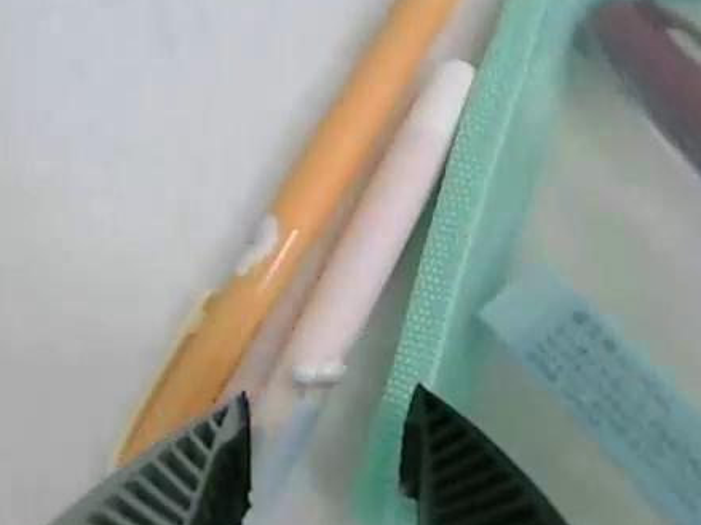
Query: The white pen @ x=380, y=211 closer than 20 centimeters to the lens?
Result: yes
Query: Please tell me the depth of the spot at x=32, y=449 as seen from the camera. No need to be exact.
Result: 15 centimeters
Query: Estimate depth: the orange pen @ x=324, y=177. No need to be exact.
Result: 15 centimeters
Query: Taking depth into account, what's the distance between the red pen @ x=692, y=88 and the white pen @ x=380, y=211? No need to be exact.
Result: 6 centimeters
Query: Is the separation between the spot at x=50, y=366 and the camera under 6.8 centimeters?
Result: no
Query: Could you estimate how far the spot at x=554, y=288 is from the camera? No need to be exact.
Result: 15 centimeters
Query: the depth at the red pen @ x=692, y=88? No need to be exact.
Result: 15 centimeters
